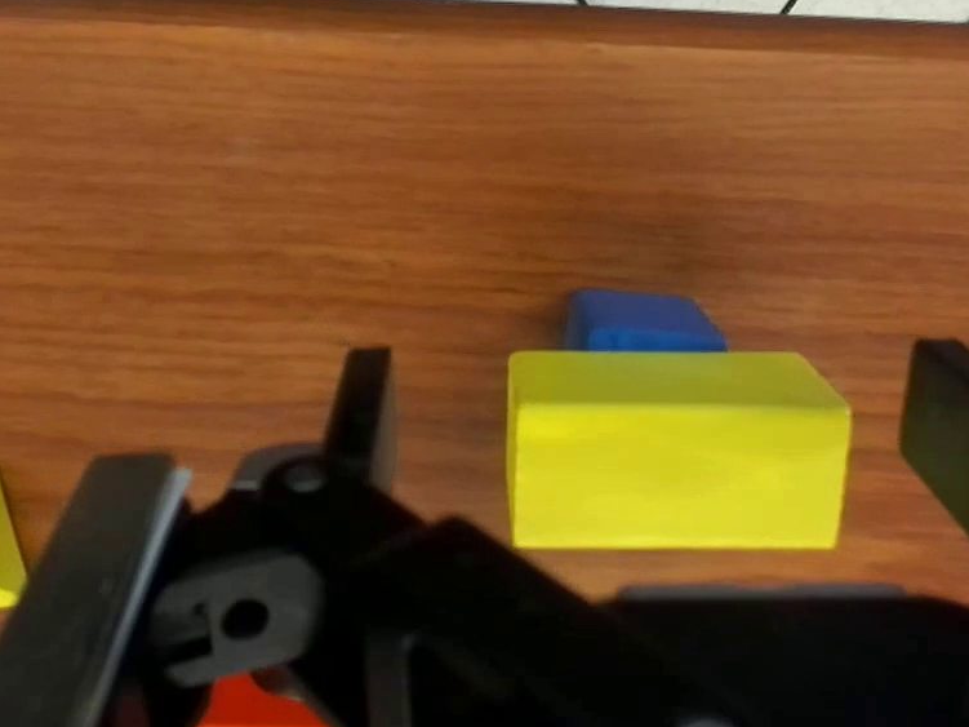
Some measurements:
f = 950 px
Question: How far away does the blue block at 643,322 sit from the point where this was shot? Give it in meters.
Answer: It's roughly 0.204 metres from the lens.

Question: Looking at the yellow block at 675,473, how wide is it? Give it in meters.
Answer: 0.034 metres wide.

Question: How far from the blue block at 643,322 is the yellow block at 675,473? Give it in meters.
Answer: Close to 0.053 metres.

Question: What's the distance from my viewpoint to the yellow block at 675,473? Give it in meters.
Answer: Around 0.156 metres.

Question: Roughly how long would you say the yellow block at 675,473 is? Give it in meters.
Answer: I'd say 0.056 metres.

